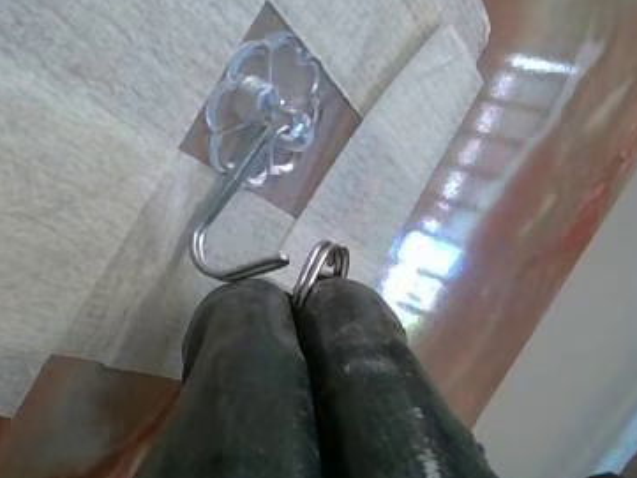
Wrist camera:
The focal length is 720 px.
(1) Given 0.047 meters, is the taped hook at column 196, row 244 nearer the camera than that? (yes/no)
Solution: No.
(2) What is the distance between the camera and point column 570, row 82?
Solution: About 0.182 meters.
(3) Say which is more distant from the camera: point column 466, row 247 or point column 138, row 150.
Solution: Point column 466, row 247, it's more distant.
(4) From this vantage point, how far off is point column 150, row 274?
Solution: Around 0.098 meters.
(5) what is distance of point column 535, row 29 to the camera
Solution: Its depth is about 0.156 meters.
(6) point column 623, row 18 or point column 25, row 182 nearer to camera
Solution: Point column 25, row 182 is in front.
